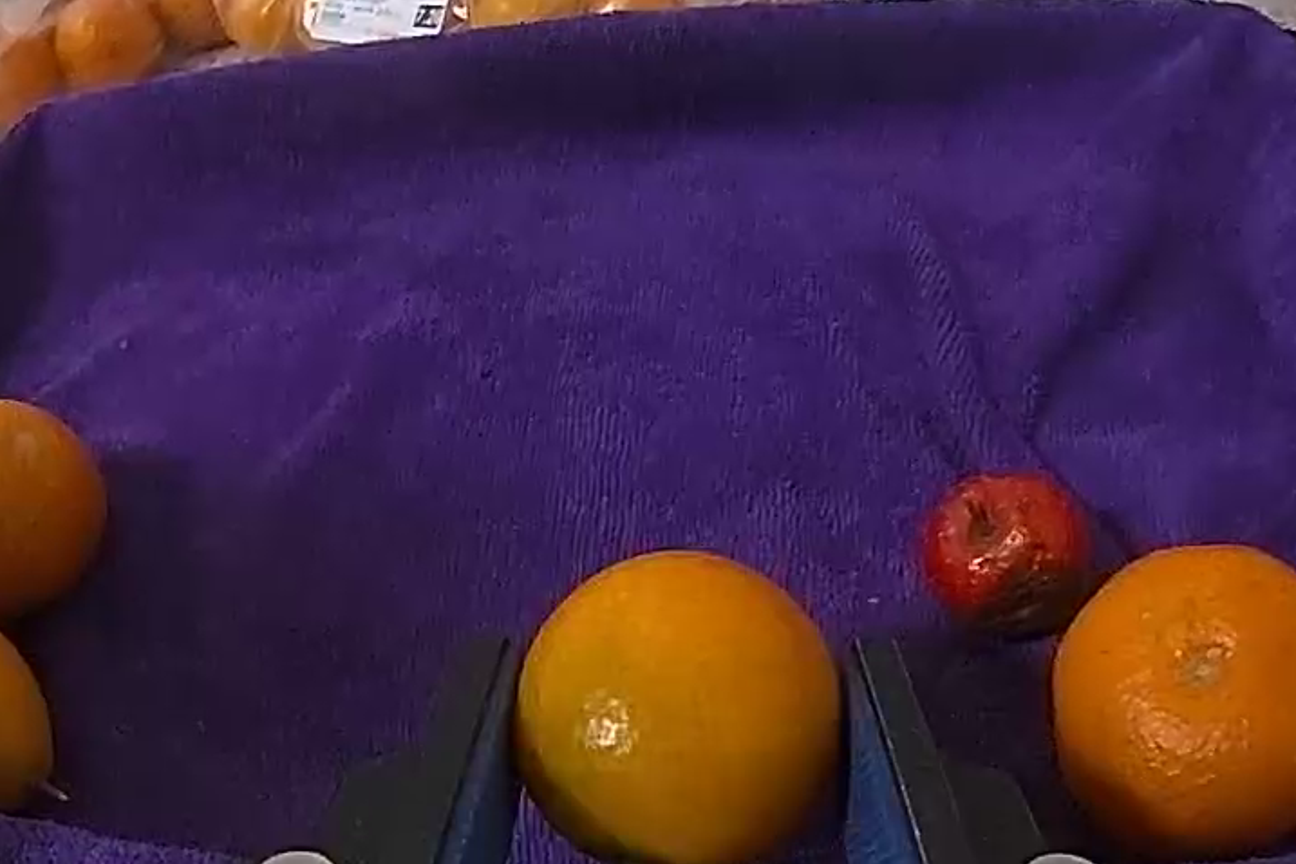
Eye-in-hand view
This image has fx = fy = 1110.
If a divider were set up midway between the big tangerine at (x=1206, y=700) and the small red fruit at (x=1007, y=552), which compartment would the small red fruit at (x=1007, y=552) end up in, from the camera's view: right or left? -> Left.
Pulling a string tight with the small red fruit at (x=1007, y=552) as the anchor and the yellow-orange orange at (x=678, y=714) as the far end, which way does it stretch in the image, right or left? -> Left.
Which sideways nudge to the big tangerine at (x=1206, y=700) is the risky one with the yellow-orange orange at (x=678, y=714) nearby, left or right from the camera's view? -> Left.
